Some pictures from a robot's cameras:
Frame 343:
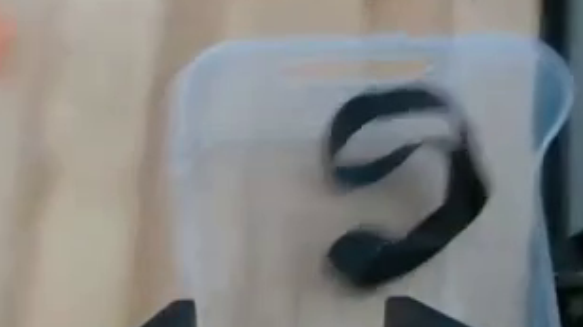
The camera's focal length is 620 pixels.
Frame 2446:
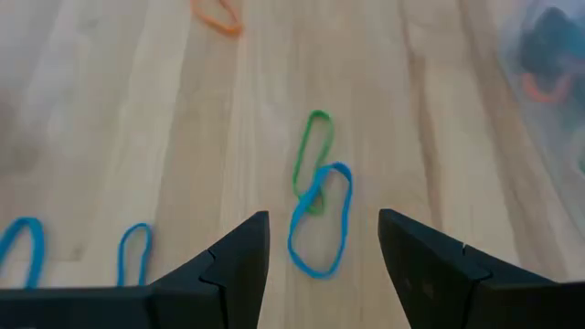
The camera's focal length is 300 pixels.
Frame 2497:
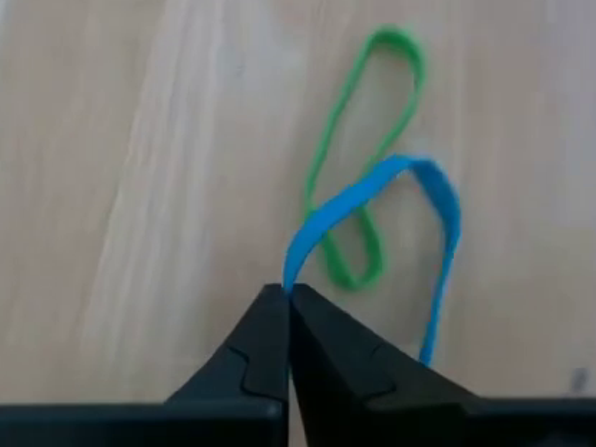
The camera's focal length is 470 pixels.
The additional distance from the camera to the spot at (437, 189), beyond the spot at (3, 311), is 2.4 centimeters.
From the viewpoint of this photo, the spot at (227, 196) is 12.1 centimeters away.
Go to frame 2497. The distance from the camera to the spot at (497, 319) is 12.5 centimeters.
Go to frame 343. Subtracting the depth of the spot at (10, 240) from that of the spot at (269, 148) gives 3.8 centimeters.
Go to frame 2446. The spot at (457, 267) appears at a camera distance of 6.3 centimeters.
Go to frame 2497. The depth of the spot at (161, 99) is 12.5 centimeters.
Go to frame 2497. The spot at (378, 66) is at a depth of 13.7 centimeters.
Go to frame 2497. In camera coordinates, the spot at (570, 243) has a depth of 13.3 centimeters.
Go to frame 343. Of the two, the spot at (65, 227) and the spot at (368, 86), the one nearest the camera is the spot at (65, 227).
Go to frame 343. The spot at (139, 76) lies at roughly 26.1 centimeters from the camera.
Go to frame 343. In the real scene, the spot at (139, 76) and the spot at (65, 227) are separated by 7.2 centimeters, point to point.
